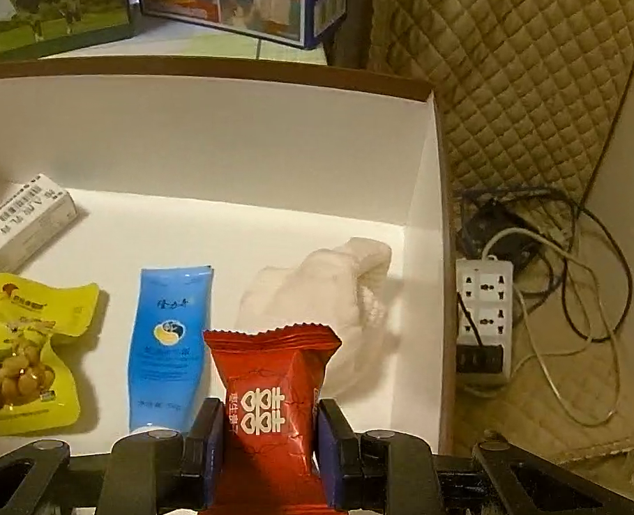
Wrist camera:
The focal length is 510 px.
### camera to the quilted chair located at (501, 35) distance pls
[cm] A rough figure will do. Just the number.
59

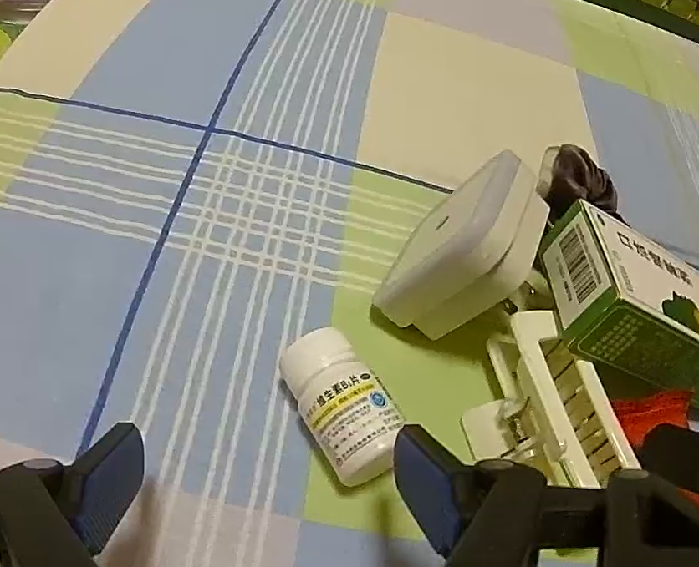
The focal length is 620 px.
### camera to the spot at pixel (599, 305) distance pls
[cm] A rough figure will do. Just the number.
21

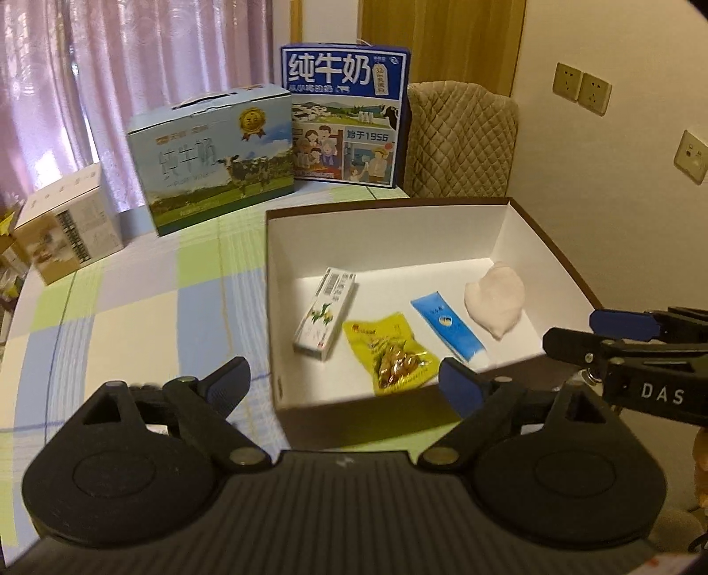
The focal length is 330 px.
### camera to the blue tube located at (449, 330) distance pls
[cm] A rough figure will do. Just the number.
39

